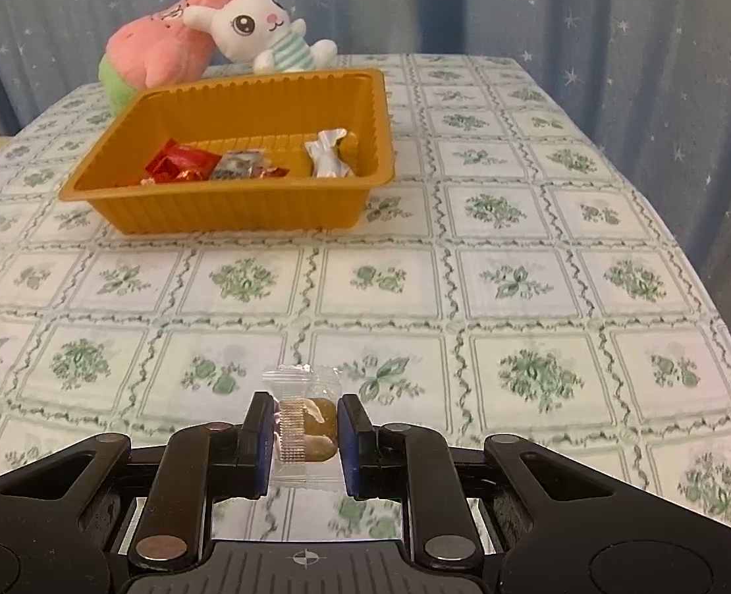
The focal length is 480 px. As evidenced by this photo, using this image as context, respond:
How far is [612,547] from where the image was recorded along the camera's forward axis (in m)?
0.056

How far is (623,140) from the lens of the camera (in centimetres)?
81.3

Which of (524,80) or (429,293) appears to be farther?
(524,80)

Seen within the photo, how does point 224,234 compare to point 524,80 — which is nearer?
point 224,234

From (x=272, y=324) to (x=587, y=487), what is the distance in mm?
271

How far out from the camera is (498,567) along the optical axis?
0.185ft

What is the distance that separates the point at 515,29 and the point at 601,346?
66.2cm

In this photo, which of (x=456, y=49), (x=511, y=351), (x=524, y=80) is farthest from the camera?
(x=456, y=49)

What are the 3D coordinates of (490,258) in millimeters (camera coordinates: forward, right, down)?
(370, 96, -29)

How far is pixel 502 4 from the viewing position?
2.328 feet

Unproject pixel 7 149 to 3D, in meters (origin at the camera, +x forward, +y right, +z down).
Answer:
(0.569, -0.528, -0.222)

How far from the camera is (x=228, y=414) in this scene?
0.274 m

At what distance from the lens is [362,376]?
0.294m

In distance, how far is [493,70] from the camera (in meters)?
0.680

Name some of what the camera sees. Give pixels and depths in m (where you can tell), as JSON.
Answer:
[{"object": "floral-clothed table", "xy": [504, 287], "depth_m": 0.347}, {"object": "clear-wrapped candy", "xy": [307, 429]}]

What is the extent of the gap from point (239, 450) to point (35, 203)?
512 millimetres

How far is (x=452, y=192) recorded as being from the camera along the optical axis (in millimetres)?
434

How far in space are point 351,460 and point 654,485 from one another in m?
0.226
